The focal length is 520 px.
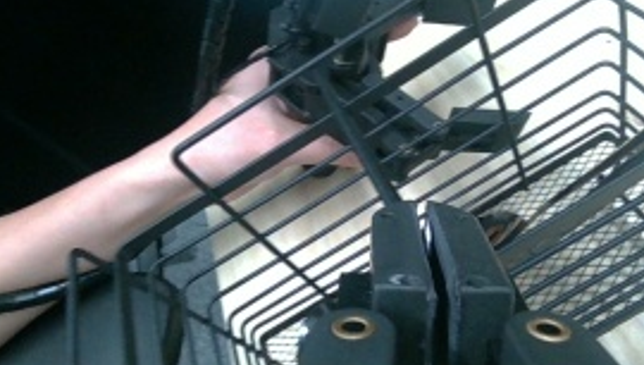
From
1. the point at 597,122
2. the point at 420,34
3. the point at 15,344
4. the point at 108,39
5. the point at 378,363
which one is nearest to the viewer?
the point at 378,363

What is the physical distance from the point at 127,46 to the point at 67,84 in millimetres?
152

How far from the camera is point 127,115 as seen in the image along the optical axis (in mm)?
1212

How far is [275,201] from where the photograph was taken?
36.2 cm

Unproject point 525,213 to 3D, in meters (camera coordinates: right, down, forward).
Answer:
(0.107, 0.016, 0.262)

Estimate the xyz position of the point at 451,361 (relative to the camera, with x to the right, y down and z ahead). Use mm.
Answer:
(19, 27, 75)

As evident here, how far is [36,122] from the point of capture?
45.70 inches

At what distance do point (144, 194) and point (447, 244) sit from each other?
243mm

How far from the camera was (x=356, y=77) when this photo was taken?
251 mm

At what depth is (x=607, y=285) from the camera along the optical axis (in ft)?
0.75

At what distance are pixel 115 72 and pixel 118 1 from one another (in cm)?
16.2

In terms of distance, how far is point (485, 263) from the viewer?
7.9 centimetres

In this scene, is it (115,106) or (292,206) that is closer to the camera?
(292,206)

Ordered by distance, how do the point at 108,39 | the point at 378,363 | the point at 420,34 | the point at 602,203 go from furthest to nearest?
the point at 108,39 > the point at 420,34 > the point at 602,203 > the point at 378,363

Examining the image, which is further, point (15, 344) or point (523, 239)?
point (15, 344)

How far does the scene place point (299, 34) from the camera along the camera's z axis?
0.24 metres

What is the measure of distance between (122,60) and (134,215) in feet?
2.97

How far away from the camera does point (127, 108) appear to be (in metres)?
1.20

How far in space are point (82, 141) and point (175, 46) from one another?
32.2 centimetres

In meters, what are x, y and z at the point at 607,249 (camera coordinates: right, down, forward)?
(0.122, 0.028, 0.210)

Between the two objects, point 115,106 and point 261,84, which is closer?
point 261,84

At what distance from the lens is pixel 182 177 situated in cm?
29.5

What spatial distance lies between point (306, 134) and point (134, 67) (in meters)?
1.05
